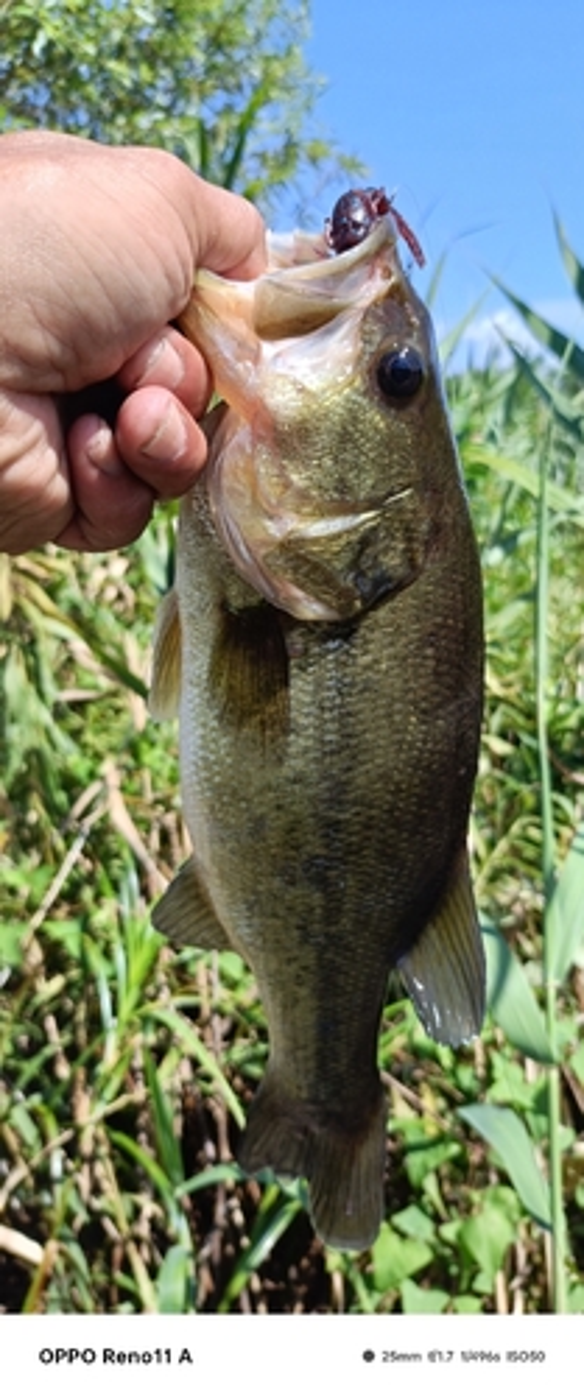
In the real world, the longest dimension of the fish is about 343 mm.
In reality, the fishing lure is 21 mm wide.
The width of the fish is 112 mm.
